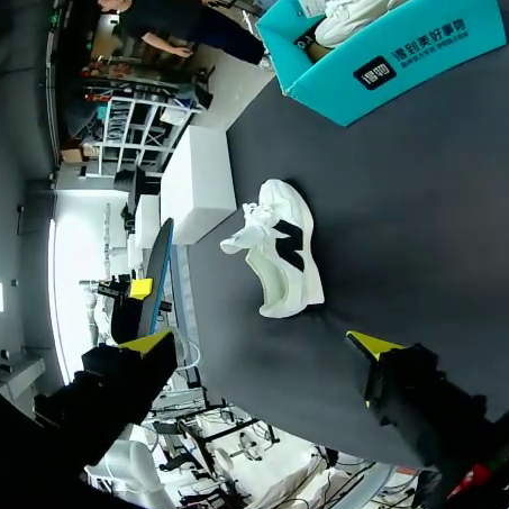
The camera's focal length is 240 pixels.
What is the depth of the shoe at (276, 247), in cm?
48.2
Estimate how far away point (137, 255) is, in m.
2.395
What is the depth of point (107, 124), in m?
2.671
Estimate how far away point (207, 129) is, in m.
0.709
